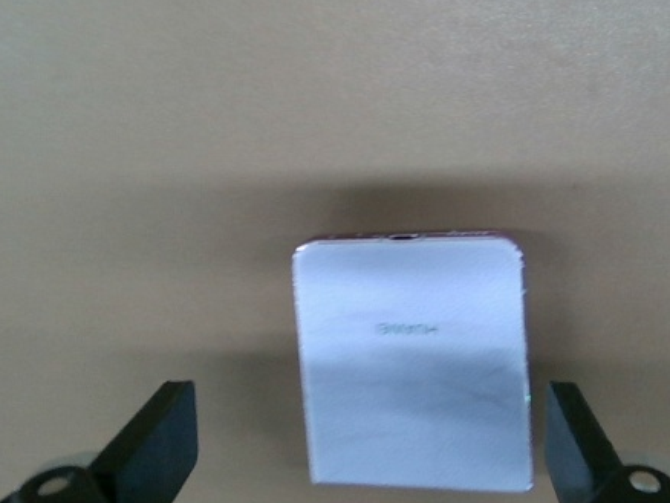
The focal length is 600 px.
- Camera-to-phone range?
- 0.189m.
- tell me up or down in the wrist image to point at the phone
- Up.
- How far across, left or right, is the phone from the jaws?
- Right by 0.011m.
